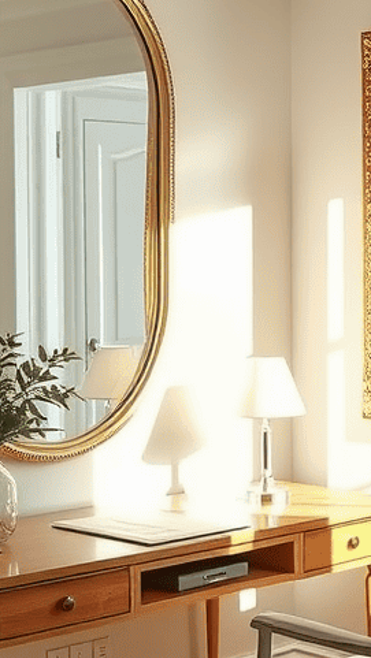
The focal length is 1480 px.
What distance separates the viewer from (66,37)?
12.8ft

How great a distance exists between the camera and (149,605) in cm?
344

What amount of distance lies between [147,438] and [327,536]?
0.63 meters

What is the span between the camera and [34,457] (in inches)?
151

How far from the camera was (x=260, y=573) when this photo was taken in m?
3.74

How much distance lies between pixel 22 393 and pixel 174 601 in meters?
0.61

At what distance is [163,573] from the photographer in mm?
3572

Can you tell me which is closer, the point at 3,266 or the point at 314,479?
the point at 3,266

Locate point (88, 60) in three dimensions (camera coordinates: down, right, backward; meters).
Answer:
(-0.71, -0.26, -3.96)

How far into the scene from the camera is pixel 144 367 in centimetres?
412

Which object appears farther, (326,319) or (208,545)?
(326,319)

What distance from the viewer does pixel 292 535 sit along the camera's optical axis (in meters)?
3.74

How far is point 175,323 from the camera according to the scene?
167 inches

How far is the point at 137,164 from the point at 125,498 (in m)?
0.92

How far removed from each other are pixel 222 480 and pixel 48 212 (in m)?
1.05

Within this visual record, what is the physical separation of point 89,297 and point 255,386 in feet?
1.64

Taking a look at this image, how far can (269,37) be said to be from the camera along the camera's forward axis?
177 inches

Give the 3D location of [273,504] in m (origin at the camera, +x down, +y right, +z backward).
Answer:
(0.47, 0.24, -3.98)

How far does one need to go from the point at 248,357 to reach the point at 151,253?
503 millimetres

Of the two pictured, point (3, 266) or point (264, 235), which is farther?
point (264, 235)

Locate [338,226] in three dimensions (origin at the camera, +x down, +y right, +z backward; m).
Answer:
(-0.31, 0.46, -4.43)
